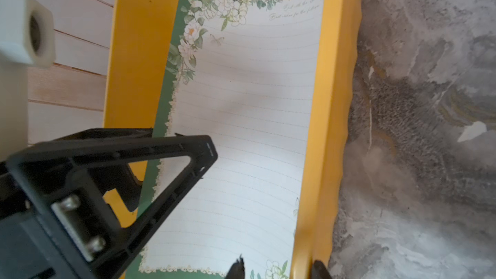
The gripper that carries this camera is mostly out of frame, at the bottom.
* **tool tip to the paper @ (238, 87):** 14.4 cm.
